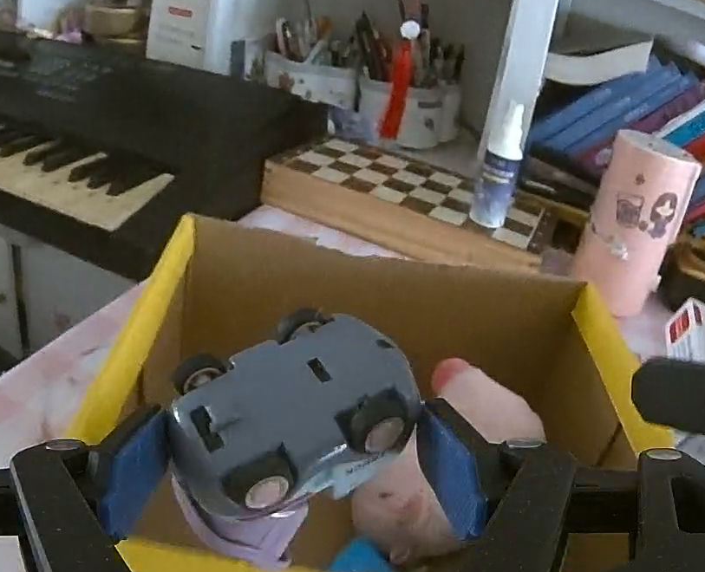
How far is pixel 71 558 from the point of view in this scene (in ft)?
0.223

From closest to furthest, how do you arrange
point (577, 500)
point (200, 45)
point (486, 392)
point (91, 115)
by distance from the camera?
point (577, 500) < point (486, 392) < point (91, 115) < point (200, 45)

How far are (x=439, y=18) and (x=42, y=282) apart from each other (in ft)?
2.883

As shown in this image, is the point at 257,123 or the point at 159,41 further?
the point at 159,41

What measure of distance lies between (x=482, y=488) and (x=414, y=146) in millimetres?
811

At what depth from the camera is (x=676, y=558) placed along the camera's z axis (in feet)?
0.224

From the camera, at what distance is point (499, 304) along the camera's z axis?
14.58 inches

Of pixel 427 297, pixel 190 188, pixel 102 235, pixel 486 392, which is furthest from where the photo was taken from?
pixel 190 188

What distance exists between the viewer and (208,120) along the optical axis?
0.720 meters

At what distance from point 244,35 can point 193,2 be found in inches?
3.58

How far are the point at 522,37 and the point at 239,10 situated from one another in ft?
1.412

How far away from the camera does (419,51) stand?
0.867m

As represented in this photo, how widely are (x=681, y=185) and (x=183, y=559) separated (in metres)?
0.529

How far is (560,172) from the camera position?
28.48 inches

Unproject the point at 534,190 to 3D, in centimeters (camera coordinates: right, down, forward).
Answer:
(21.3, -10.9, 72.7)

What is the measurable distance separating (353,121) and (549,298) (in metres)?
0.563

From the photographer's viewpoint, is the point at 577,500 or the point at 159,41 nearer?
the point at 577,500

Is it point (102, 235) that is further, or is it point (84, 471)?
point (102, 235)

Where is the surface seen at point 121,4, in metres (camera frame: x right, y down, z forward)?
(-0.385, -0.476, 0.971)

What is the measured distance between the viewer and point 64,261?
1.128 m

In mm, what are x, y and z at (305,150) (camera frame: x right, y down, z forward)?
(-51, -149, 699)

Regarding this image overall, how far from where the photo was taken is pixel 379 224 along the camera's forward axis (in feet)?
2.032

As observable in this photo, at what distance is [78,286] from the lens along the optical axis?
1.143 metres
